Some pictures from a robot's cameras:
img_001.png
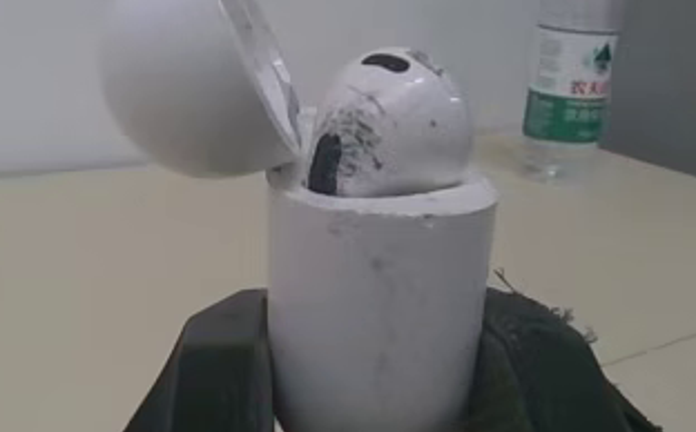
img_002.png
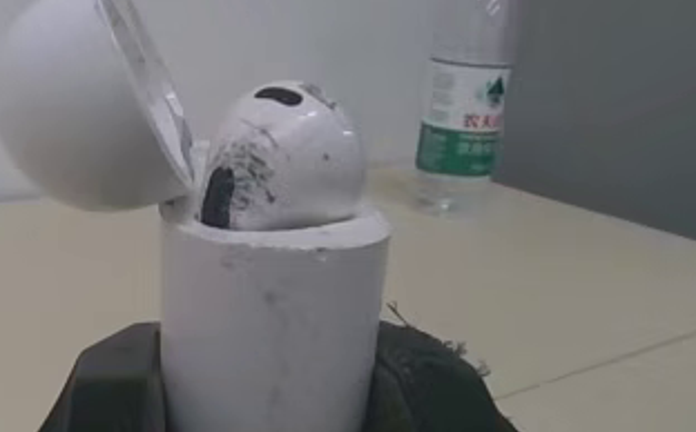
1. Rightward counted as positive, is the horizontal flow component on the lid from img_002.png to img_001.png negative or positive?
Positive.
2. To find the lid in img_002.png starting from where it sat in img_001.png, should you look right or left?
Left.
